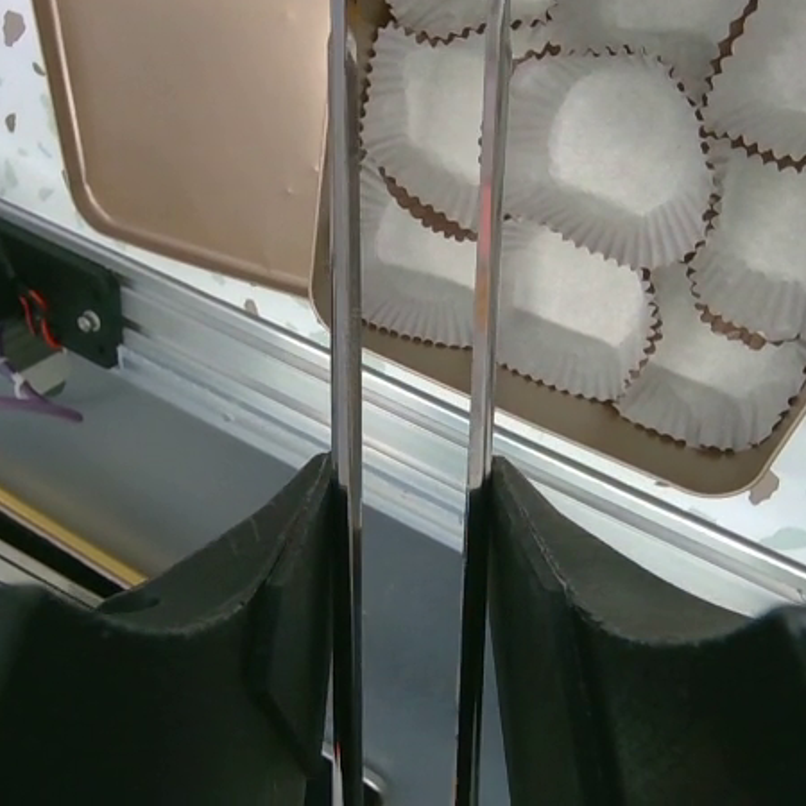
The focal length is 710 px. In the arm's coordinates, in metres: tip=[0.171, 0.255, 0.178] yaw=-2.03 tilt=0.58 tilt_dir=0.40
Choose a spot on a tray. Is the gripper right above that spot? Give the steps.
Tray: at (187, 94)
Where the gripper would land: (588, 266)
Offset right in the image ≈ -0.203 m
Offset up in the image ≈ 0.048 m
Image right, in the arm's axes = (cos(yaw), sin(yaw)) = (cos(-2.03), sin(-2.03)) = (-0.443, -0.896)
Image up, in the arm's axes = (-sin(yaw), cos(yaw)) = (0.896, -0.443)
Move = offset right × image right + offset up × image up = -0.203 × (-0.443, -0.896) + 0.048 × (0.896, -0.443) = (0.133, 0.161) m
Goal = tip + move = (0.171, 0.255) + (0.133, 0.161) = (0.304, 0.416) m
Distance to move = √(0.133² + 0.161²) = 0.209 m
Lined up (within 0.02 m)? 0.209 ≥ 0.02, so no
